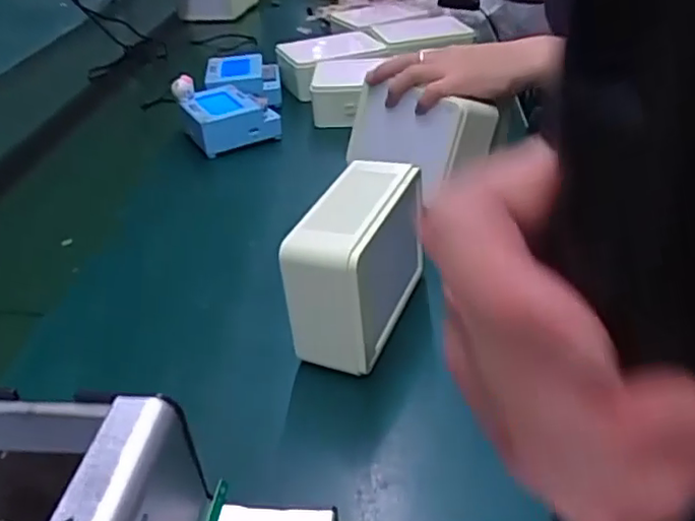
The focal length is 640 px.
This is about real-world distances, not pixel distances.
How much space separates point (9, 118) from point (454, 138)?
2.815 ft

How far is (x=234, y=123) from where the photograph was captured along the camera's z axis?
744mm

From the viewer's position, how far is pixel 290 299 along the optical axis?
0.422 metres

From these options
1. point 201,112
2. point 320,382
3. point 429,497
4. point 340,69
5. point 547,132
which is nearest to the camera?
point 429,497

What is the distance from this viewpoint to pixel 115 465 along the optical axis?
21.7 cm

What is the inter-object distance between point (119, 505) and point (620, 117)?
575mm

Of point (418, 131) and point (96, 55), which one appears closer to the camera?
point (418, 131)

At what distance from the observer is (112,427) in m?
0.231

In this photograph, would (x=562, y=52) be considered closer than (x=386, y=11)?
Yes

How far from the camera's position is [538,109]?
1.951ft

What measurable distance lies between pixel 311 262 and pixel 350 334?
0.060 metres

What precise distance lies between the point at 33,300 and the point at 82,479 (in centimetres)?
41.2

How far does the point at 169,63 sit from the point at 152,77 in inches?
2.68

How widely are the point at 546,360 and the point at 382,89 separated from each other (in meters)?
0.521

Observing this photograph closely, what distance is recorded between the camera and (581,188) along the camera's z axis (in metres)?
0.651

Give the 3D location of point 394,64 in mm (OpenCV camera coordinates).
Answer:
(45, -185, 599)

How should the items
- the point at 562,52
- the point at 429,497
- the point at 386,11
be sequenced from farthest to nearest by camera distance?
1. the point at 386,11
2. the point at 562,52
3. the point at 429,497

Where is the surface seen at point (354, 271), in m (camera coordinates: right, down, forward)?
(0.004, 0.007, 0.391)

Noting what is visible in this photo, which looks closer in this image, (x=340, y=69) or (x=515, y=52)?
(x=515, y=52)

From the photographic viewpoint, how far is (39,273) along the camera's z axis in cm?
61.1

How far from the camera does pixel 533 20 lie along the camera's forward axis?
1199mm

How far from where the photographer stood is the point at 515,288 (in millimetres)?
126

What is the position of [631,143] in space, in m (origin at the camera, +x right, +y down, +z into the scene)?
(0.285, -0.117, 0.634)
